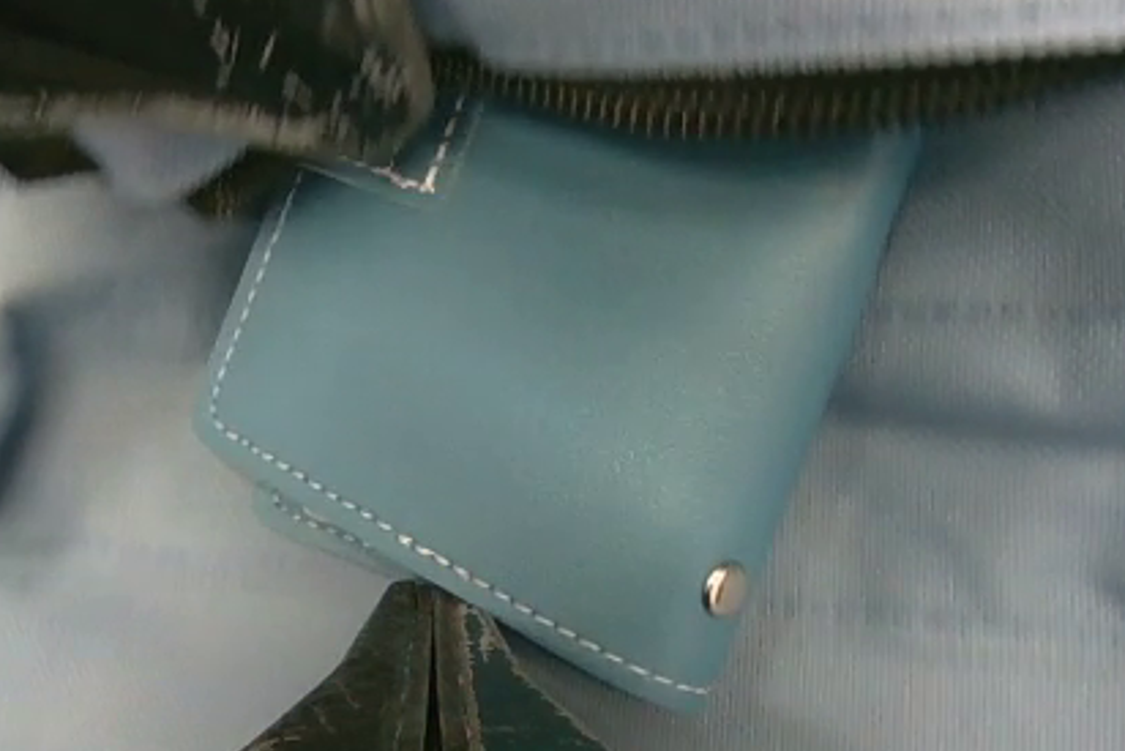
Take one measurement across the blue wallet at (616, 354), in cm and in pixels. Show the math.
Real size: about 7.1 cm
Opposite edges: (272, 218), (813, 432)
Size in the image = sqrt((813 - 272)^2 + (432 - 218)^2) = 582 px
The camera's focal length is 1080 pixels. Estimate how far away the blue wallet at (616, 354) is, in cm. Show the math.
Distance = focal length * real size / size in the image = 1080 * 7.1 / 582 = 13.2 cm
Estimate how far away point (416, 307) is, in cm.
13.0
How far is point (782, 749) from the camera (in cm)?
12.6
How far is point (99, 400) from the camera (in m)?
0.162
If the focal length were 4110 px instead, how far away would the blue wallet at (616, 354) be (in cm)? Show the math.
Distance = focal length * real size / size in the image = 4110 * 7.1 / 582 = 50.1 cm
